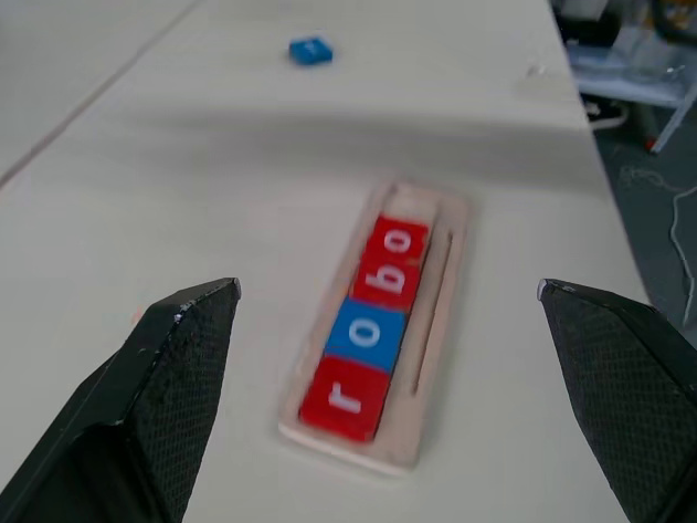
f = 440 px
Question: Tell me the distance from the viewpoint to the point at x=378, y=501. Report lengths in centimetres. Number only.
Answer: 16.2

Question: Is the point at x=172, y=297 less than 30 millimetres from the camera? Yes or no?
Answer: No

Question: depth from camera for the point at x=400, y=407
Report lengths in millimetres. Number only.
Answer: 181

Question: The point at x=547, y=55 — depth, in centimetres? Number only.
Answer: 42.3

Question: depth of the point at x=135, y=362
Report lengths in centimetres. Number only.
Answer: 6.4

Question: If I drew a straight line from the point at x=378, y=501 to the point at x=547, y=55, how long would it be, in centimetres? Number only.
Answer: 43.2

